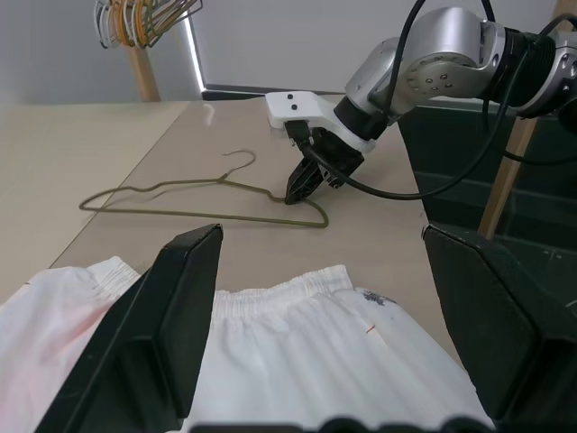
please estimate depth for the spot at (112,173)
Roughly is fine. 50 centimetres
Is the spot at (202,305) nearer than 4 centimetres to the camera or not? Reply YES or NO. NO
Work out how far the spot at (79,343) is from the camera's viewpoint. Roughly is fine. 27 centimetres
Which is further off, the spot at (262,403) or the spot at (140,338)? the spot at (262,403)
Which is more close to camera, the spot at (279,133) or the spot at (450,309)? the spot at (450,309)
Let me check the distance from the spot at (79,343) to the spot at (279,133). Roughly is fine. 24 centimetres
